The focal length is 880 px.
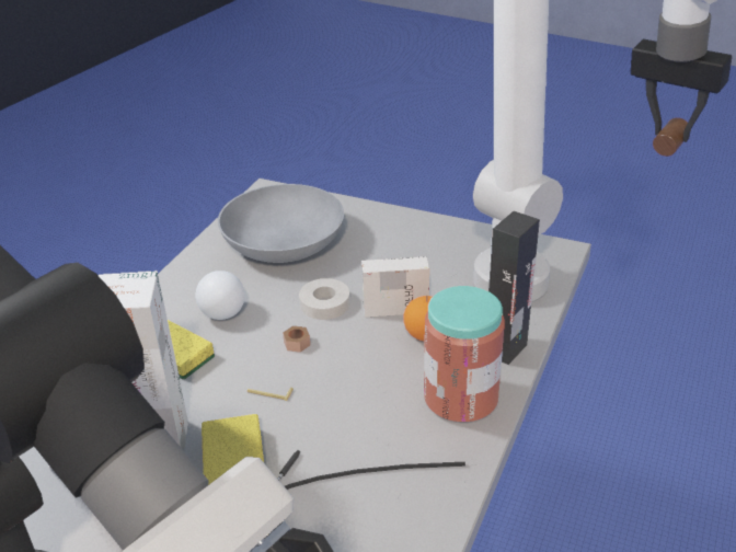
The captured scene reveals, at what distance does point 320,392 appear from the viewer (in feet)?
3.57

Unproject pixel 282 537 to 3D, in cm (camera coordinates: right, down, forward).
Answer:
(-4.6, 13.9, 46.9)

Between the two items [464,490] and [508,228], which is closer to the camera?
[464,490]

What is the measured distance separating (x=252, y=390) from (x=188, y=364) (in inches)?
3.57

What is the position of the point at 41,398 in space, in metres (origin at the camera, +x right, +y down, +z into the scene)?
(-0.160, 0.060, 0.429)

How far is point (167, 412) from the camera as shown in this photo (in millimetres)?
957

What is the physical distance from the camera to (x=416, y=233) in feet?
4.51

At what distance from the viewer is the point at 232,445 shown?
983 mm

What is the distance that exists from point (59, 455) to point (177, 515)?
2.63 inches

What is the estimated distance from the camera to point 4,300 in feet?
1.47

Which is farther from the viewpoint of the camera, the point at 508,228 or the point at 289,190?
the point at 289,190

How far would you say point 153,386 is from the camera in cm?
93.4

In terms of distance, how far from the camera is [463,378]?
993mm

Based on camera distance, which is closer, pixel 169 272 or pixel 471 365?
pixel 471 365

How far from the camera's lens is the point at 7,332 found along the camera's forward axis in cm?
42.8

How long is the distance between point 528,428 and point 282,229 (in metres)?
1.16

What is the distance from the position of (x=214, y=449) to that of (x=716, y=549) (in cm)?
143.9
